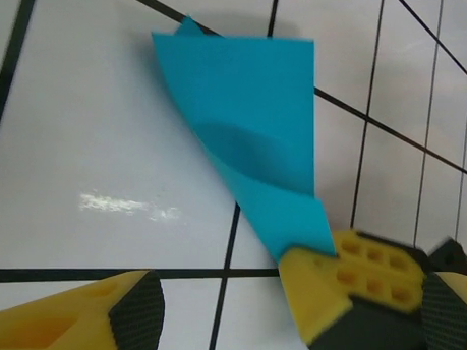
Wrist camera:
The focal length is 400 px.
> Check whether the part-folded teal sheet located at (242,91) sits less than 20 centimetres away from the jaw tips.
yes
